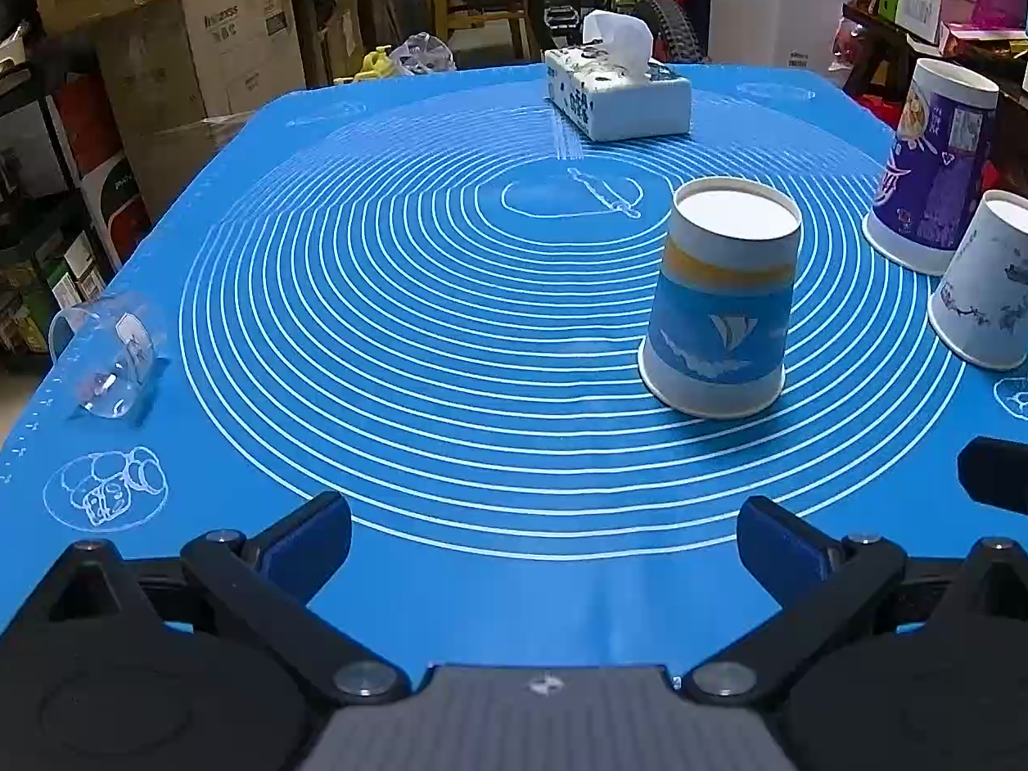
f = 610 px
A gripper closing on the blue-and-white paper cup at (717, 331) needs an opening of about 5.5 centimetres.
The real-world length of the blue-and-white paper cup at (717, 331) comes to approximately 10.3 centimetres.
